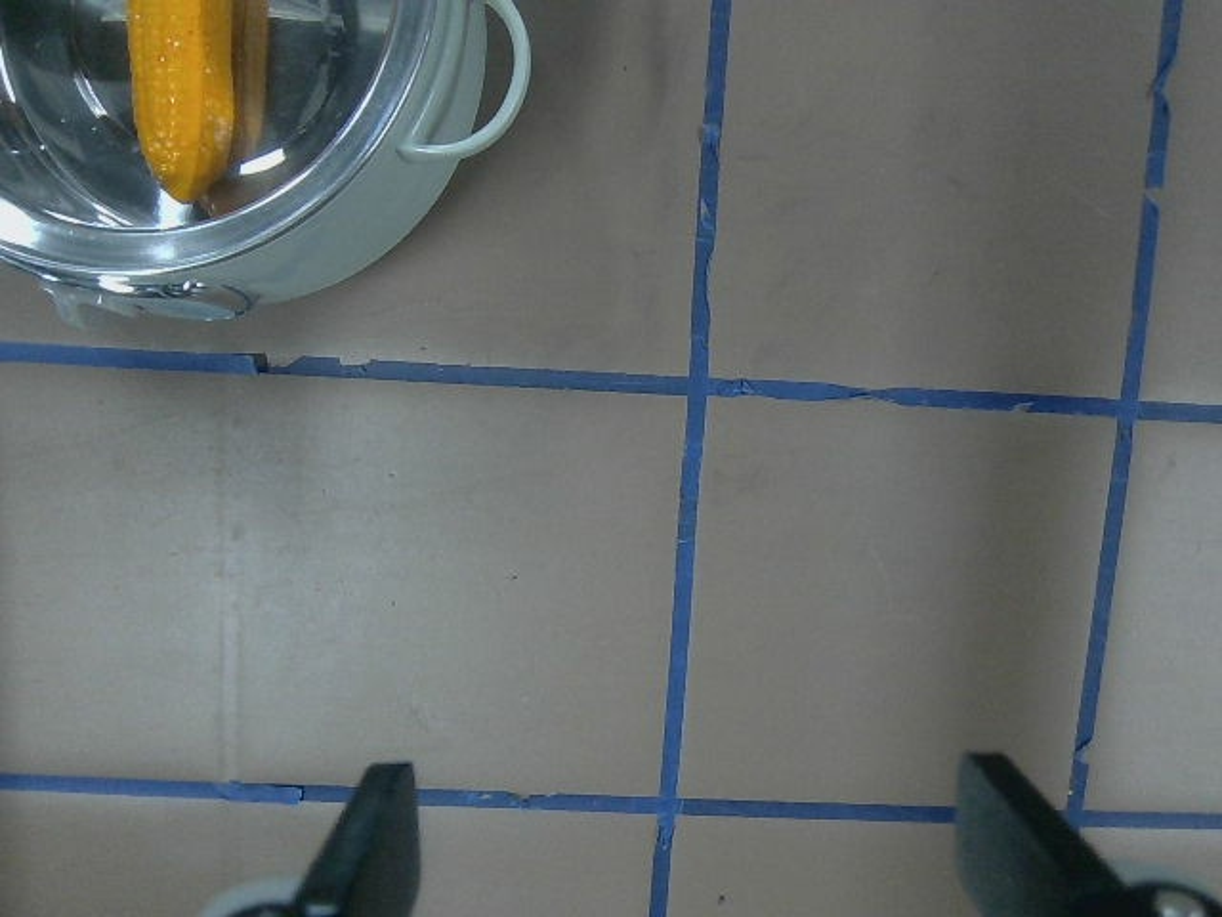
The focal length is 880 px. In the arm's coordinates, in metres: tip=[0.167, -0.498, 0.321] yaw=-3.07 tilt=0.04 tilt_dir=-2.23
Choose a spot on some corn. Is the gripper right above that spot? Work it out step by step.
Corn: pixel (180, 39)
Where the gripper would land: (625, 526)
Offset right in the image ≈ -0.183 m
Offset up in the image ≈ 0.220 m
Image right, in the arm's axes = (cos(yaw), sin(yaw)) = (cos(-3.07), sin(-3.07)) = (-0.997, -0.072)
Image up, in the arm's axes = (-sin(yaw), cos(yaw)) = (0.072, -0.997)
Move = offset right × image right + offset up × image up = -0.183 × (-0.997, -0.072) + 0.220 × (0.072, -0.997) = (0.198, -0.206) m
Target = tip + move = (0.167, -0.498) + (0.198, -0.206) = (0.365, -0.704) m
Length of the move = √(0.198² + (-0.206)²) = 0.286 m
Lined up (within 0.02 m)? 0.286 ≥ 0.02, so no
